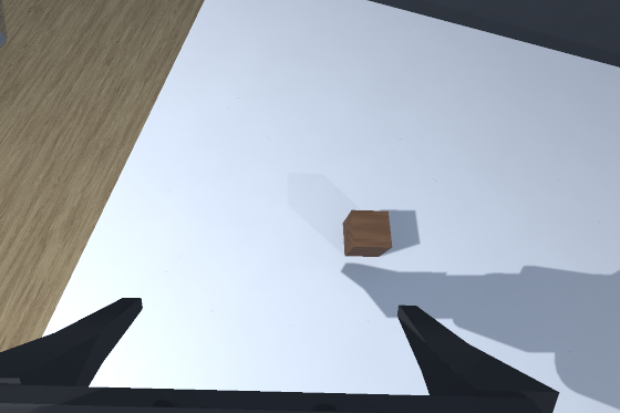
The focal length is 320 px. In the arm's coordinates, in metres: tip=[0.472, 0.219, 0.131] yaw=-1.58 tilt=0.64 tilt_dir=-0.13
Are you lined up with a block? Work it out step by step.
Block: at (367, 234)
Going straight down, the gripper lands at: (267, 320)
Offset right in the image: about 0.066 m
Offset up in the image: about 0.060 m
Image right, in the arm's axes = (cos(yaw), sin(yaw)) = (cos(-1.58), sin(-1.58)) = (-0.009, -1.000)
Image up, in the arm's axes = (-sin(yaw), cos(yaw)) = (1.000, -0.009)
Move = offset right * image right + offset up * image up = 0.066 * (-0.009, -1.000) + 0.060 * (1.000, -0.009) = (0.059, -0.067) m
New position = tip + move = (0.472, 0.219) + (0.059, -0.067) = (0.531, 0.152) m
Distance to move = sqrt(0.059^2 + (-0.067)^2) = 0.089 m
Lined up (within 0.02 m)? 0.089 >= 0.02, so no
